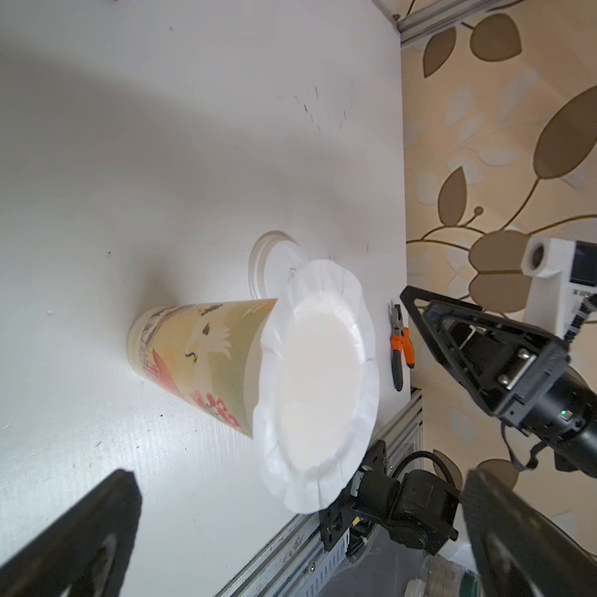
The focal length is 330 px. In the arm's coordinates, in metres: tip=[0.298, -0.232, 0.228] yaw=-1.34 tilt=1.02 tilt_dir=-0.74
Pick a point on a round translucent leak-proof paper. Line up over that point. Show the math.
Round translucent leak-proof paper: at (314, 413)
Spot straight below the gripper: (51, 385)
Gap right in the image ~ 0.062 m
Gap up in the image ~ -0.003 m
Image right, in the arm's axes = (cos(yaw), sin(yaw)) = (cos(-1.34), sin(-1.34)) = (0.229, -0.973)
Image up, in the arm's axes = (-sin(yaw), cos(yaw)) = (0.973, 0.229)
Move = gap right * image right + gap up * image up = 0.062 * (0.229, -0.973) + (-0.003) * (0.973, 0.229) = (0.011, -0.061) m
Target = tip + move = (0.298, -0.232) + (0.011, -0.061) = (0.309, -0.293) m
Length of the move = sqrt(0.011**2 + (-0.061)**2) = 0.062 m
Lined up already (within 0.02 m)? 0.062 >= 0.02, so no
